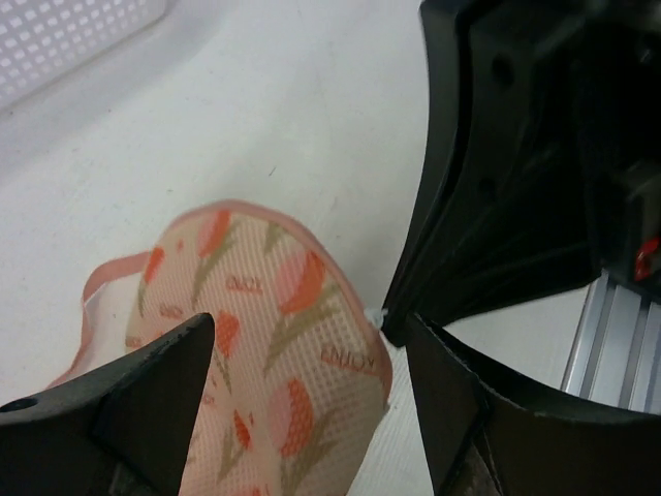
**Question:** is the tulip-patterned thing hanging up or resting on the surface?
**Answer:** it's resting on the white surface.

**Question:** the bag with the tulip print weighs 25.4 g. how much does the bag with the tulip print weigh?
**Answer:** it weighs 25.4 g.

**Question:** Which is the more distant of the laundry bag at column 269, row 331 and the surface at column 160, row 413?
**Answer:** laundry bag at column 269, row 331

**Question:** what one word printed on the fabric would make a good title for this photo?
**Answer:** enjoy

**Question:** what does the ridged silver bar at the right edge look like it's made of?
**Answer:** metal, maybe aluminium

